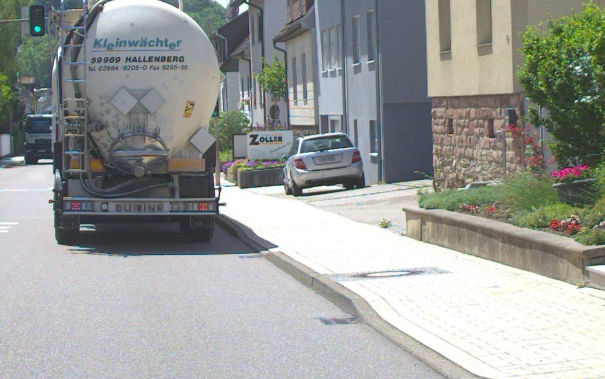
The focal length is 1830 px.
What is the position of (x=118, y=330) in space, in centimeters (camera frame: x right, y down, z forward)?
(-150, 114, 1496)

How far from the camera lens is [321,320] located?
15.6 meters

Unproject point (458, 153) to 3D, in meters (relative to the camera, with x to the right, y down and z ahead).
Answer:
(3.11, -0.70, 36.56)

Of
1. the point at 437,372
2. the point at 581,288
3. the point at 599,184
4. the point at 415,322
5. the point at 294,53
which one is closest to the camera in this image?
the point at 437,372

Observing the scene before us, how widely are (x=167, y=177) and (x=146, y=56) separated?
182 cm

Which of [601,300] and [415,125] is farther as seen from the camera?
[415,125]

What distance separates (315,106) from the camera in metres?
64.2

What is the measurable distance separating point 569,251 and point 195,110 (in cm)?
1078

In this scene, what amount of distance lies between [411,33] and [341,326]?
29661mm

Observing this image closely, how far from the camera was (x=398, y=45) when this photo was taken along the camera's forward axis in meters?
44.3

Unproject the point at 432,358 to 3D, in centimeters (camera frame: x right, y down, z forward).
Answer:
(89, 116, 1264)

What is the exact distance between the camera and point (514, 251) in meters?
19.3

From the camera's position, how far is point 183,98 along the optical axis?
26593mm

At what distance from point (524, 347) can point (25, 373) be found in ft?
11.1

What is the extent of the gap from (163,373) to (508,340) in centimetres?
256

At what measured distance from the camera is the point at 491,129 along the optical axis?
32977mm

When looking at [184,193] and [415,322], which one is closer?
[415,322]

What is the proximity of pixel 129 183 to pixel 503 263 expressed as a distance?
910 cm

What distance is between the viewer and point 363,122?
51.3 metres

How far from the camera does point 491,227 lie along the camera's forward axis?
20.4 m

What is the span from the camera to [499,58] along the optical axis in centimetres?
3178

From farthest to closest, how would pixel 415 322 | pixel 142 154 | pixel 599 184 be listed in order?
pixel 142 154
pixel 599 184
pixel 415 322

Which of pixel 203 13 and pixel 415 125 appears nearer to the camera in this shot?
pixel 203 13
